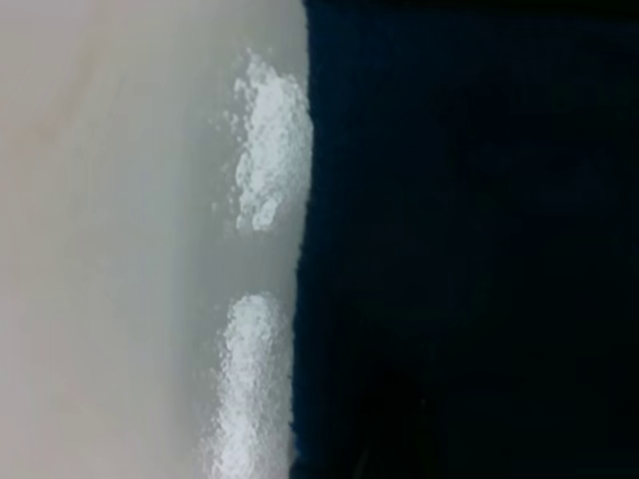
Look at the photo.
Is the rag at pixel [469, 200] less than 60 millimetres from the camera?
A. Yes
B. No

B

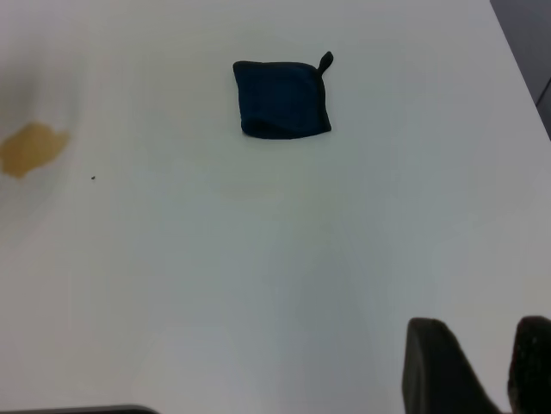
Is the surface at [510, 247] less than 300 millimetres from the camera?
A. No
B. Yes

A

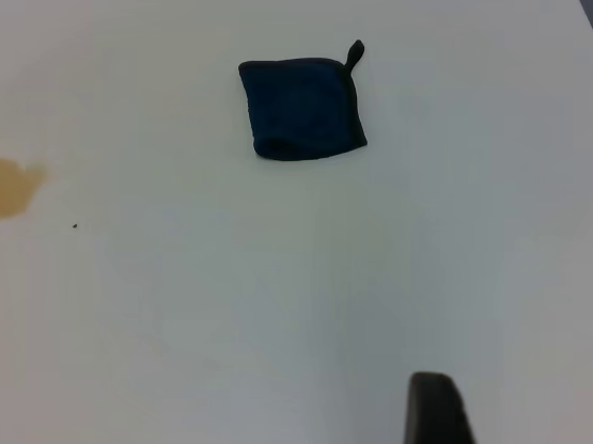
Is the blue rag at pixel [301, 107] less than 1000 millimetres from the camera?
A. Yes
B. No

A

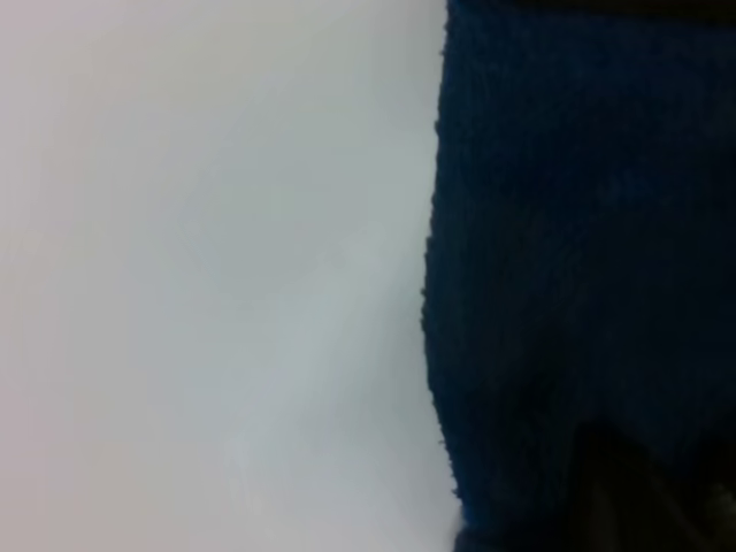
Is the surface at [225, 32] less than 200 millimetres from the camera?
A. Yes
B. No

A

